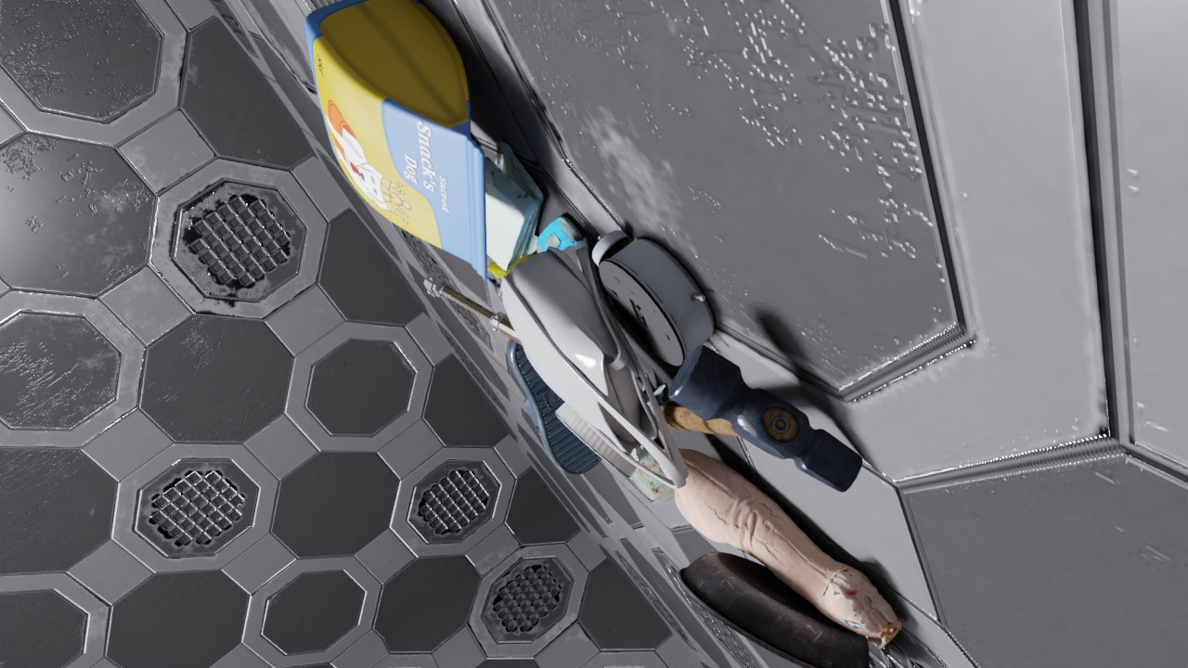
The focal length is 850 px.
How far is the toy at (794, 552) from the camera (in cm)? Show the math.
Opposite edges: (686, 481), (900, 624)
True size ≈ 23.5 cm
Size in pixels = sqrt((900 - 686)^2 + (624 - 481)^2) = 257 px
Distance from the camera = focal length * true size / size in pixels = 850 * 23.5 / 257 = 77.7 cm
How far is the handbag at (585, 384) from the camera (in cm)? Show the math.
Opposite edges: (545, 251), (675, 490)
True size ≈ 23.4 cm
Size in pixels = sqrt((675 - 545)^2 + (490 - 251)^2) = 272 px
Distance from the camera = focal length * true size / size in pixels = 850 * 23.4 / 272 = 73.1 cm
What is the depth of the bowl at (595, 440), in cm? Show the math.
Opposite edges: (557, 408), (632, 474)
True size ≈ 11.9 cm
Size in pixels = sqrt((632 - 557)^2 + (474 - 408)^2) = 100 px
Distance from the camera = focal length * true size / size in pixels = 850 * 11.9 / 100 = 101.2 cm
